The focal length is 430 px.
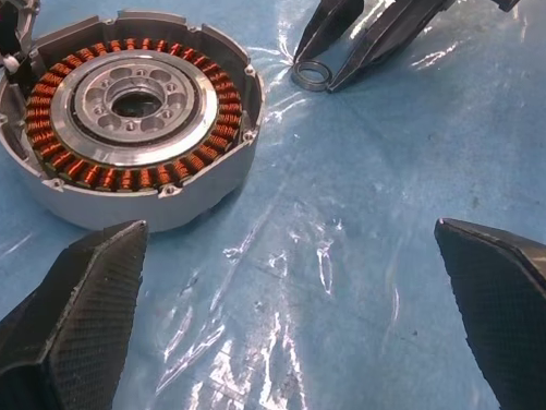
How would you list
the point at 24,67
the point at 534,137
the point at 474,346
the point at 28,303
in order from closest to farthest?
the point at 28,303, the point at 474,346, the point at 24,67, the point at 534,137

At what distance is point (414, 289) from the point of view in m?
0.16

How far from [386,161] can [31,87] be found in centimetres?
14.8

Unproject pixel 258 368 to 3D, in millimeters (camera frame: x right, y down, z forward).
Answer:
(-4, 51, 135)

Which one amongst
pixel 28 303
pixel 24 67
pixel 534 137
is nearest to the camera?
pixel 28 303

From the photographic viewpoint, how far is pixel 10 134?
136 millimetres

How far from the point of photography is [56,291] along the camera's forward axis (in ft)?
0.22

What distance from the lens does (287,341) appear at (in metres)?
0.14

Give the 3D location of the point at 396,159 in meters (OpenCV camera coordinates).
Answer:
(0.054, -0.020, 0.194)

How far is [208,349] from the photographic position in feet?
0.44

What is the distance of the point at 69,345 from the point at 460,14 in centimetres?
29.2

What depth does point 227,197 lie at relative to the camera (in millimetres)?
168

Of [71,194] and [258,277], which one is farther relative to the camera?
[258,277]

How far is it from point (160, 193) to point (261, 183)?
54mm

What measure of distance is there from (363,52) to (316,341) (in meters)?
0.14

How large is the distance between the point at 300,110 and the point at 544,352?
0.497 feet

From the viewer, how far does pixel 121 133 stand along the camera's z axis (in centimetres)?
14.2

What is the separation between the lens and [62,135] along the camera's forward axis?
13.9cm

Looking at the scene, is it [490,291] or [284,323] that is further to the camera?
[284,323]

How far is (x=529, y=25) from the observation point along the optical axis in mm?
276

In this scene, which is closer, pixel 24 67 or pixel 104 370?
pixel 104 370

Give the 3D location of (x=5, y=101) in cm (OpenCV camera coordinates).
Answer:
(-9.3, -3.6, 14.1)

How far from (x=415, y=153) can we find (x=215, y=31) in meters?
0.10
